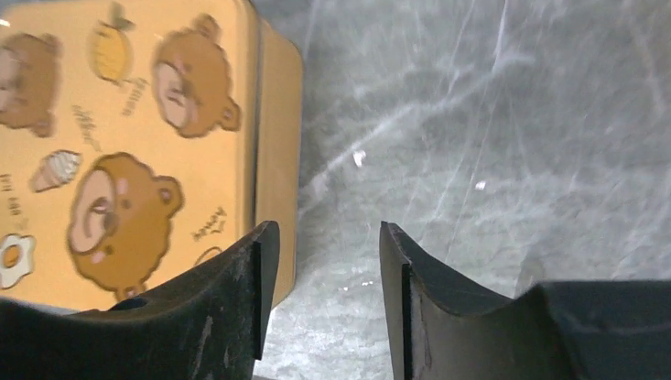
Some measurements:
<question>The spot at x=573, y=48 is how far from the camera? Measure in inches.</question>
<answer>around 8.6 in</answer>
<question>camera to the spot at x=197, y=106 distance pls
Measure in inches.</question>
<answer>around 8.3 in</answer>
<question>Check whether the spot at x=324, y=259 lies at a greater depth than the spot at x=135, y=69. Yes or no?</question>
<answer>yes</answer>
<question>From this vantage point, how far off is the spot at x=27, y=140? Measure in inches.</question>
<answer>around 9.6 in</answer>
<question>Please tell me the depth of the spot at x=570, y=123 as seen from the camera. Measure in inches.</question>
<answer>around 8.8 in</answer>
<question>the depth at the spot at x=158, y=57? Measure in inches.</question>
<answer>around 8.5 in</answer>
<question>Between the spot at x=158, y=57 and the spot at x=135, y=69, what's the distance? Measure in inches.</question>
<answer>around 0.7 in</answer>
